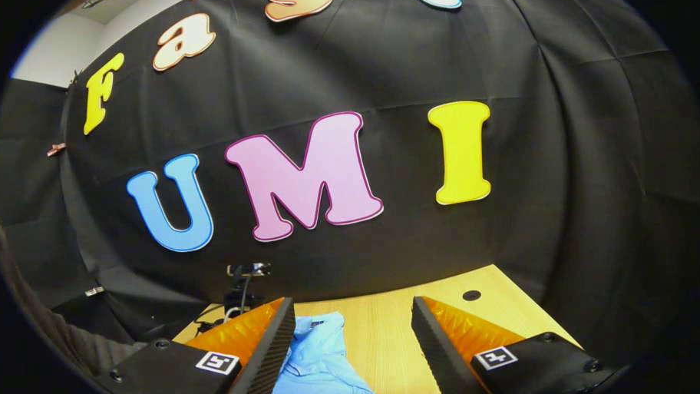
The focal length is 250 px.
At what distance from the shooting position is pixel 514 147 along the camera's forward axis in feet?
1.98

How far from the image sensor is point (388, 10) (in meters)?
0.51

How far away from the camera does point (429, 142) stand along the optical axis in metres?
0.60

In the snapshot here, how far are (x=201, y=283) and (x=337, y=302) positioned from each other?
48.6 cm

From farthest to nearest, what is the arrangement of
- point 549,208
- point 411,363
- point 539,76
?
point 549,208
point 539,76
point 411,363

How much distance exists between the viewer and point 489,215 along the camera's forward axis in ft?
2.19

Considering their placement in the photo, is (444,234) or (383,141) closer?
(383,141)

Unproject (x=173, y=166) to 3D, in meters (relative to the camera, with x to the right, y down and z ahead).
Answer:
(-0.509, -0.097, 0.564)

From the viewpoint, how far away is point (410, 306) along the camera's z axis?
0.65 metres

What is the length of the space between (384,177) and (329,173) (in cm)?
14.3

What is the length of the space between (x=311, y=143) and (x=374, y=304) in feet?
1.88

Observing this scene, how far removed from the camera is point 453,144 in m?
0.60

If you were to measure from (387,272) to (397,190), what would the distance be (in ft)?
0.96

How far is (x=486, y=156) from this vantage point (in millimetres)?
615

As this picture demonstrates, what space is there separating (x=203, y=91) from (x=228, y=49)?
161mm

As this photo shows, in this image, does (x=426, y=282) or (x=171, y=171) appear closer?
(x=171, y=171)

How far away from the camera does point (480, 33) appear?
0.51m

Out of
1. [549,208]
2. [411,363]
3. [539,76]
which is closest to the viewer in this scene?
[411,363]

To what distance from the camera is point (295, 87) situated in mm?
564

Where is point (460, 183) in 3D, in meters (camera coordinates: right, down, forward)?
(0.308, -0.043, 0.634)

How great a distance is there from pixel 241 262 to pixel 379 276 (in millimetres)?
429

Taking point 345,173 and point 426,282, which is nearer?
point 345,173

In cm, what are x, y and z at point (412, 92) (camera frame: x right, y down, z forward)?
(16.4, -30.8, 57.0)
